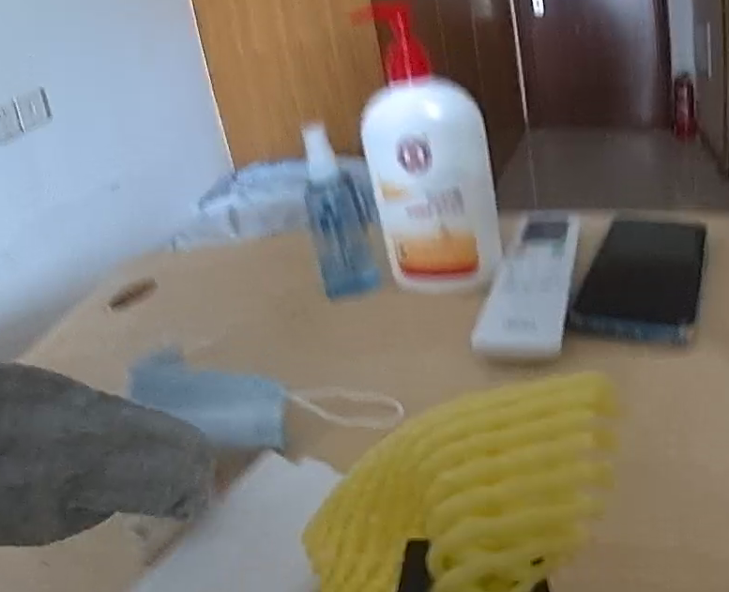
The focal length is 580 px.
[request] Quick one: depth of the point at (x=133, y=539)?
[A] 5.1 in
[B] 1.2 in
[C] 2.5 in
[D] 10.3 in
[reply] [D]
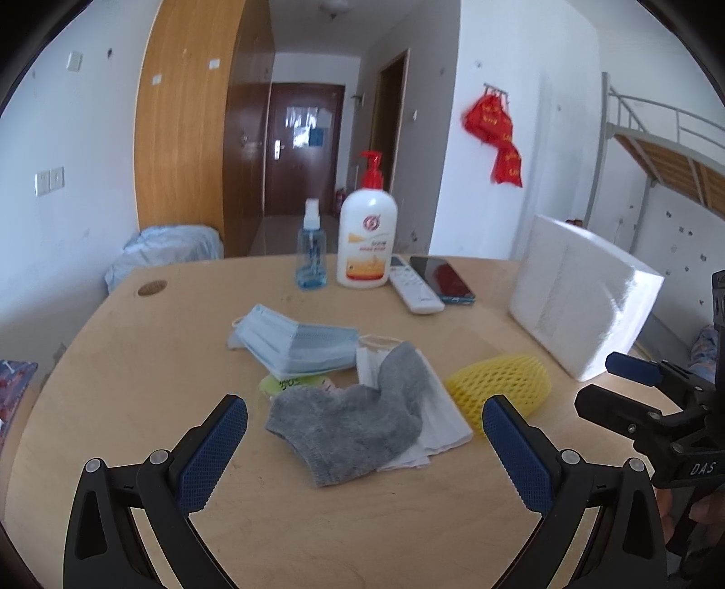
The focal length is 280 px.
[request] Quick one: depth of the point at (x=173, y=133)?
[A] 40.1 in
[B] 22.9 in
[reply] [A]
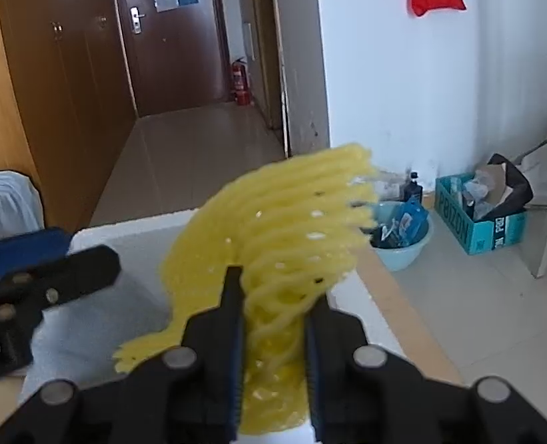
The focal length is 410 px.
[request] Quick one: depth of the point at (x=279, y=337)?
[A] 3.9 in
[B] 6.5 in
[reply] [A]
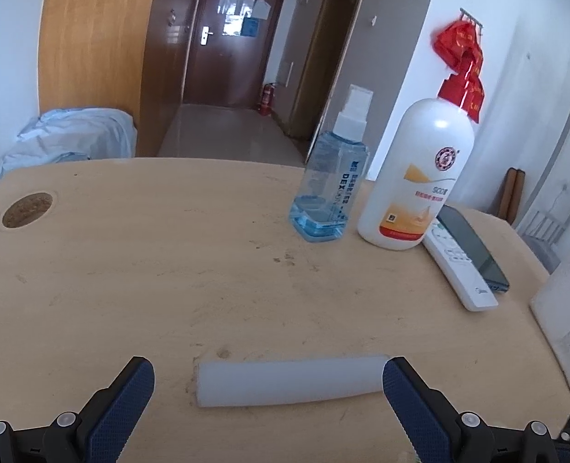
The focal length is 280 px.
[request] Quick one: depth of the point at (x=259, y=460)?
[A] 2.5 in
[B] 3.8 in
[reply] [B]
